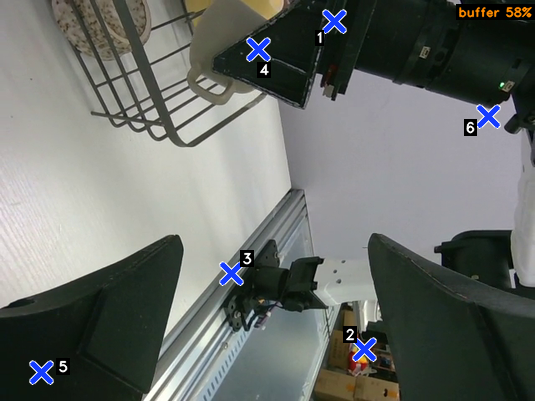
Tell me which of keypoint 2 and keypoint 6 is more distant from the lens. Keypoint 2.
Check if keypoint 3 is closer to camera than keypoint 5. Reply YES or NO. NO.
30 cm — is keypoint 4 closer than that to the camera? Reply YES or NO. YES.
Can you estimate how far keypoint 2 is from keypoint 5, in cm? 453.8 cm.
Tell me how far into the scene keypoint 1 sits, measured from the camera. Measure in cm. 19.2 cm.
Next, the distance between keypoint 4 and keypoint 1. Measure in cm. 5.8 cm.
